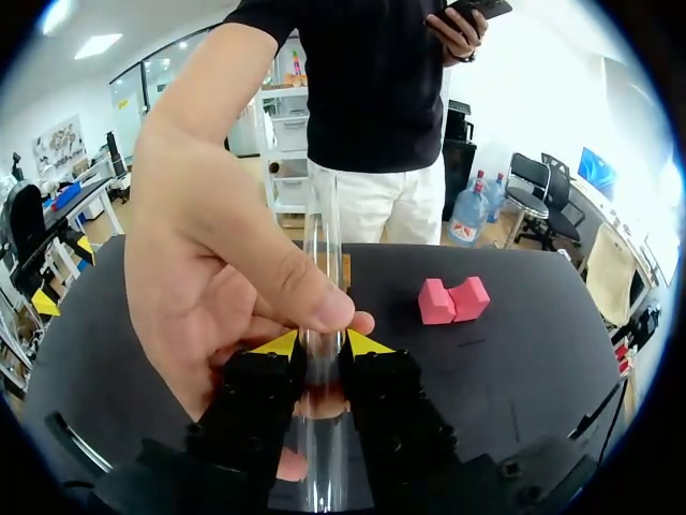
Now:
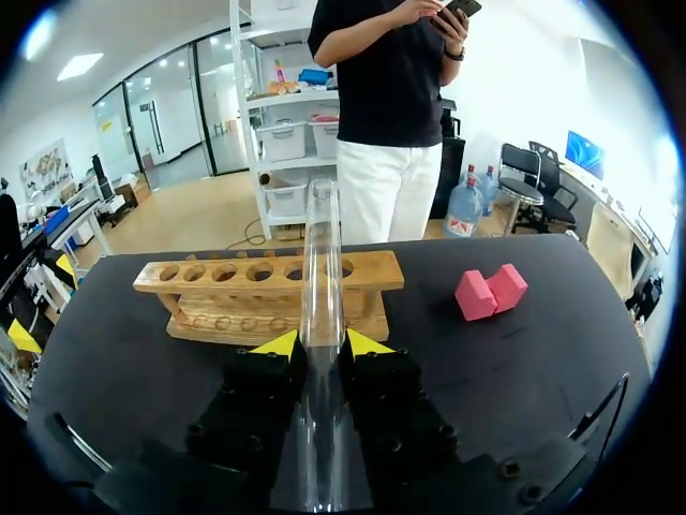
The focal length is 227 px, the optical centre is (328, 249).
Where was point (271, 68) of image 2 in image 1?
[289, 58]
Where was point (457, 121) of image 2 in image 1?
[470, 126]
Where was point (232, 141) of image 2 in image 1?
[246, 125]
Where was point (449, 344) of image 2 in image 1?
[402, 343]
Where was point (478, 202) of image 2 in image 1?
[483, 208]
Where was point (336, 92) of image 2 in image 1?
hidden
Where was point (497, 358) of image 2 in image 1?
[447, 364]
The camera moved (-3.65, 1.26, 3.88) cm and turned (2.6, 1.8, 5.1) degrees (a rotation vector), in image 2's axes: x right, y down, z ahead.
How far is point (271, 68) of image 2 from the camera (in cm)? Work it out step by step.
Same point in image 1: (289, 58)
Lens distortion: too large to triangulate
Estimated depth ~ 124.7 cm
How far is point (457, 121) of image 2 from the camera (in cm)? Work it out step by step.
Same point in image 1: (470, 126)
Lens distortion: too large to triangulate
Estimated depth ~ 137.1 cm
